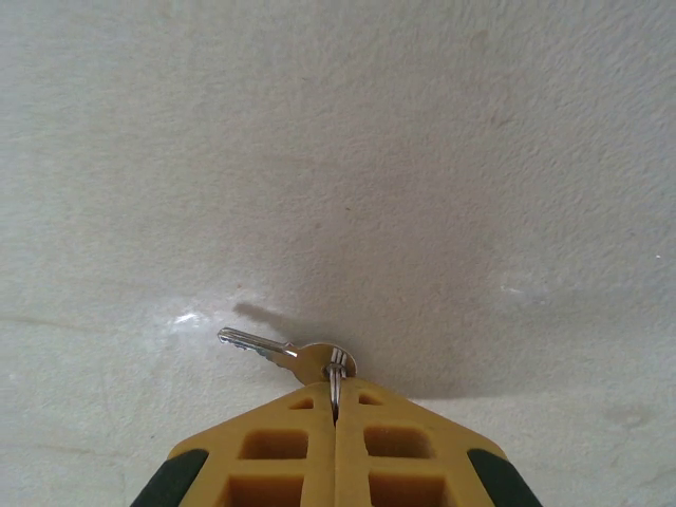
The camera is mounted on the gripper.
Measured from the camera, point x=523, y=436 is 3.8 inches away.
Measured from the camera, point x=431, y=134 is 2.8 inches away.
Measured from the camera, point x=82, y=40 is 2.8 inches away.
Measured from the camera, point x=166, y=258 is 3.5 inches away.
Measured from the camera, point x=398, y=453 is 2.9 inches away.
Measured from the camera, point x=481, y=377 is 3.6 inches away.
